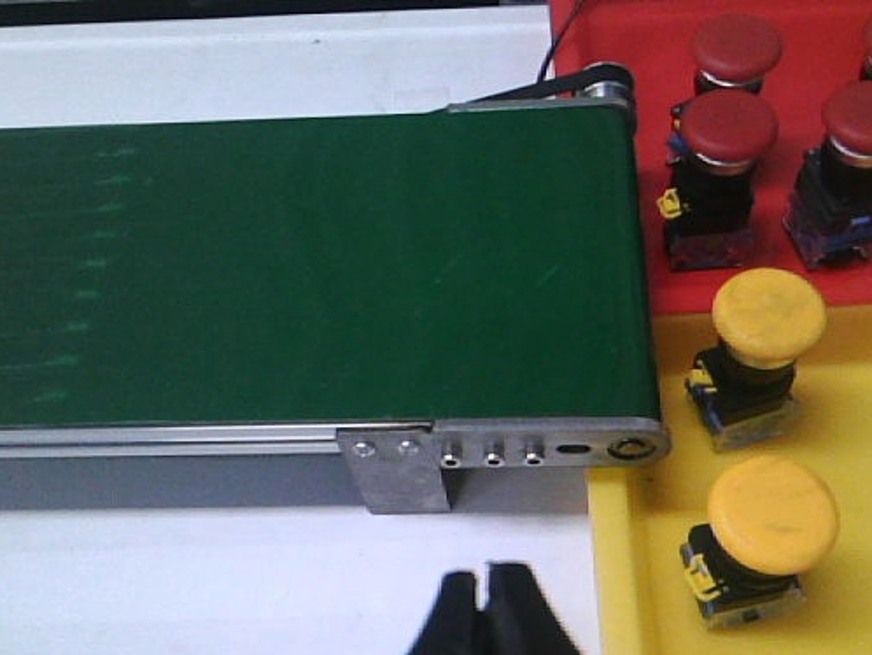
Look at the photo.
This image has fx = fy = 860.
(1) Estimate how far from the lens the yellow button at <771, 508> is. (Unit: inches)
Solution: 10.4 inches
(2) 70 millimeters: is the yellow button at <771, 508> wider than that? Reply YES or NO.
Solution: NO
